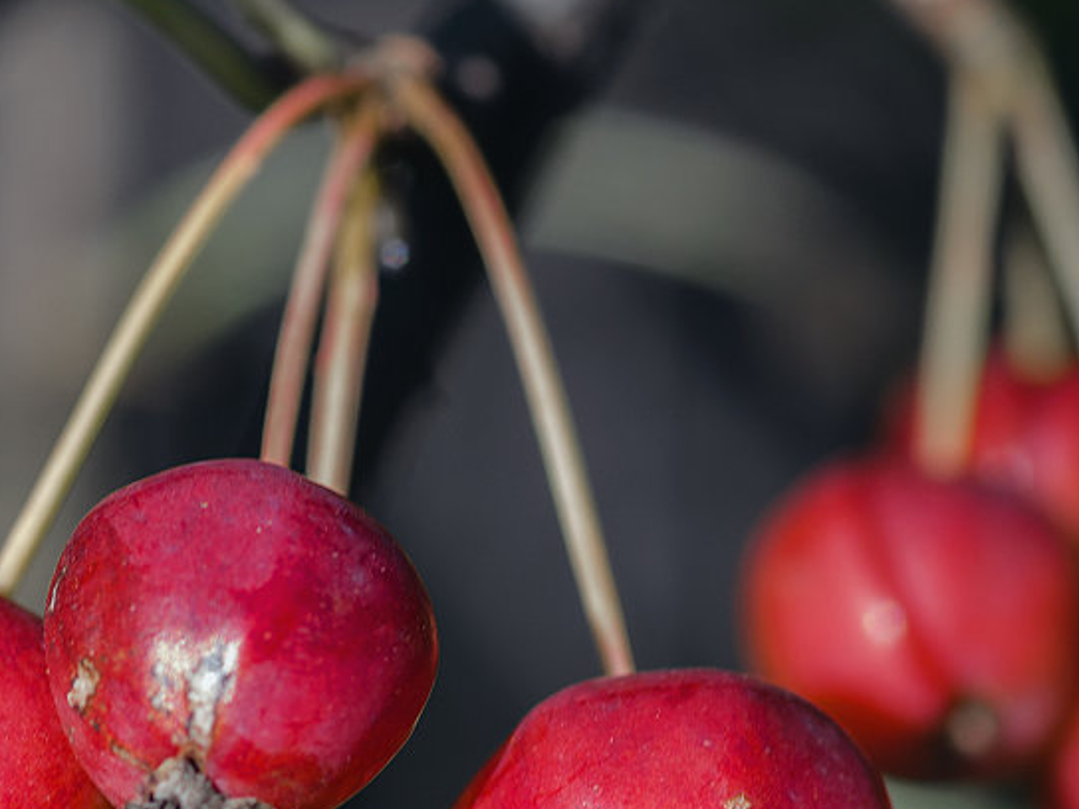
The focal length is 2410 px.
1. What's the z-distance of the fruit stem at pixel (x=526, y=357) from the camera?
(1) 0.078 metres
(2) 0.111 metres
1
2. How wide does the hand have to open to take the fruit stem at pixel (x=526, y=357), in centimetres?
0.1 centimetres
